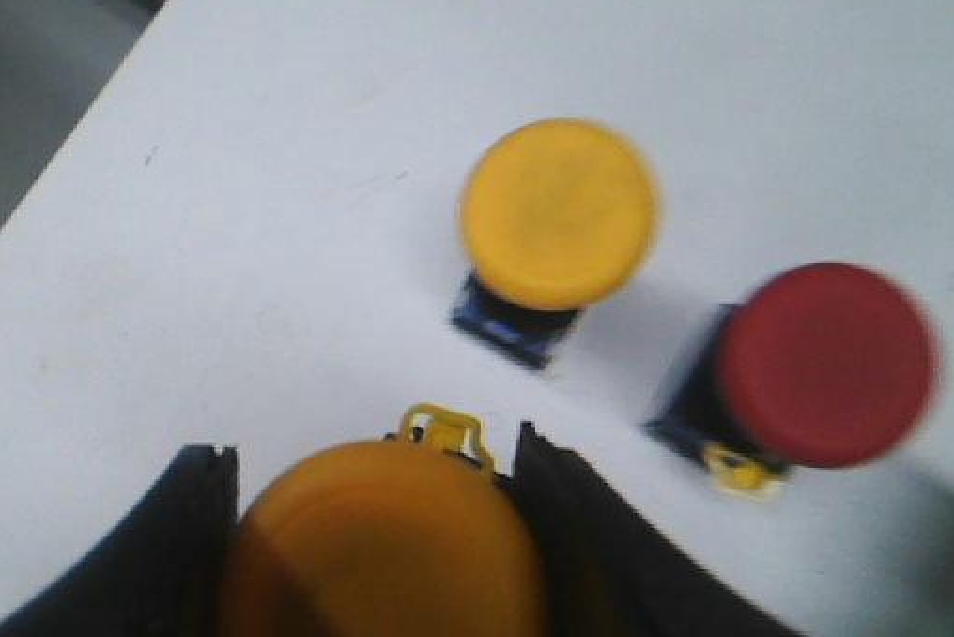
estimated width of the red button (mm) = 36
